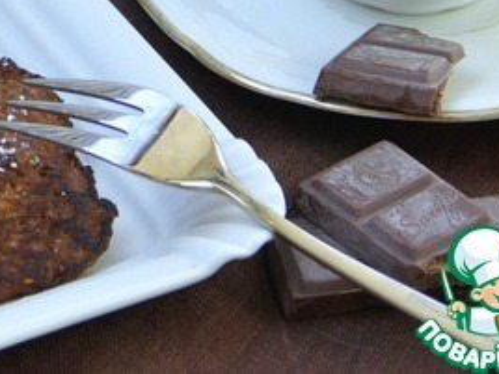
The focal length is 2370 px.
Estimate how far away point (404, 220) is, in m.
0.53
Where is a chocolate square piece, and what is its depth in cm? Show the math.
Position in the image: (390, 211)
Edge pixels: (300, 185), (488, 220)
Span in pixels = √((488 - 300)² + (220 - 185)²) = 191 px
Actual span ≈ 4.3 cm
Distance = focal length · actual span / span in pixels = 2370 · 4.3 / 191 = 53.4 cm
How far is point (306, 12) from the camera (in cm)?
60.9
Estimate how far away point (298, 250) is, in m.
0.52
